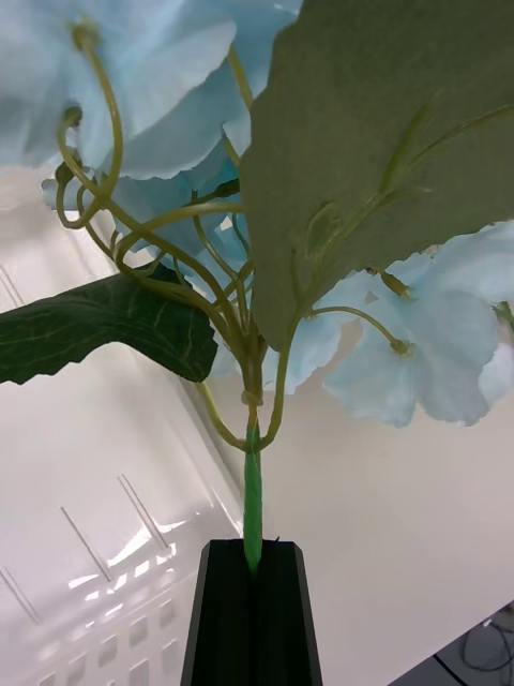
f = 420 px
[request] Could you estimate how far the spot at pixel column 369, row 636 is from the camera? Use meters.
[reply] 0.408
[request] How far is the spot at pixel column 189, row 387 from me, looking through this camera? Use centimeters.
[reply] 34.2
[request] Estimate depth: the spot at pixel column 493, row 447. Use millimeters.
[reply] 423
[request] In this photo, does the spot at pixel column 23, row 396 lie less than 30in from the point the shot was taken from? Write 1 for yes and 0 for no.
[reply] 1
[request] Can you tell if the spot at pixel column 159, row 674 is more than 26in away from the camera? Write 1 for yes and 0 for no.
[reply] 0
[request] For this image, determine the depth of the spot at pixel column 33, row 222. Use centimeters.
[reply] 30.3
